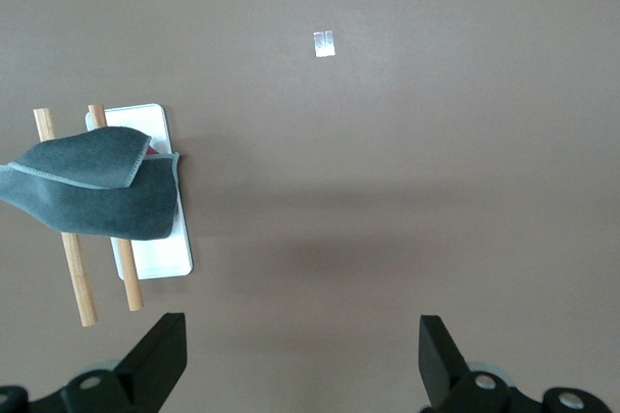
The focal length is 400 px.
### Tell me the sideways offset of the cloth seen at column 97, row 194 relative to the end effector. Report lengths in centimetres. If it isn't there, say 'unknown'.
24.1 centimetres to the left

